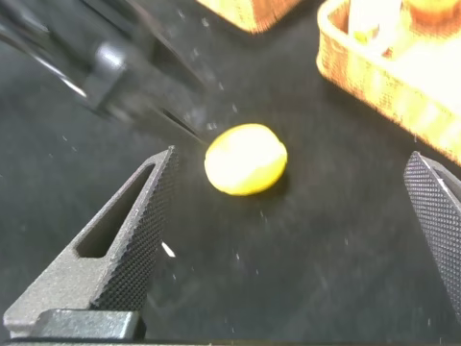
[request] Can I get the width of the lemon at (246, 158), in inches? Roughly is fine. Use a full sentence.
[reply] The width of the lemon at (246, 158) is 3 inches.
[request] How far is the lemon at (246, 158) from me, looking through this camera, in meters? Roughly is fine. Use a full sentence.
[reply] The range from the camera to the lemon at (246, 158) is 0.30 meters.
